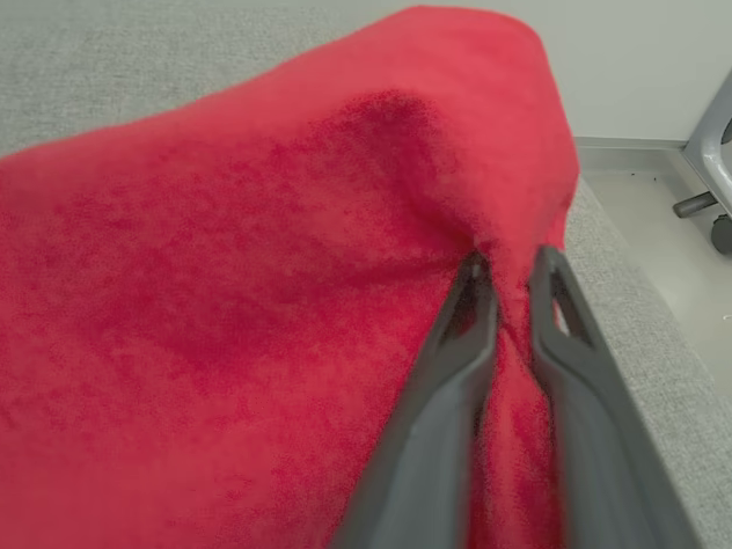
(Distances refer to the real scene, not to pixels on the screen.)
Measured point to point, pixel (708, 103) and pixel (710, 79) are 54 millimetres apart.
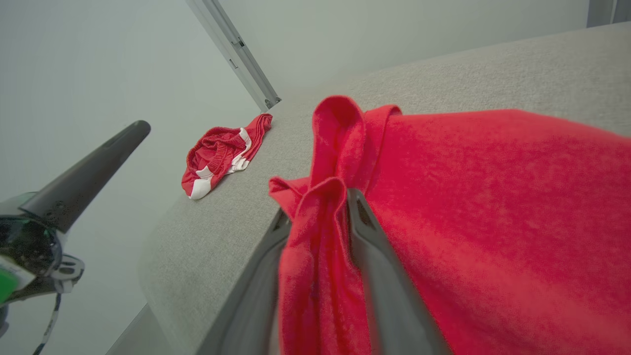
Measured point to point, pixel (303, 162) and pixel (295, 114) are 180 millimetres apart.
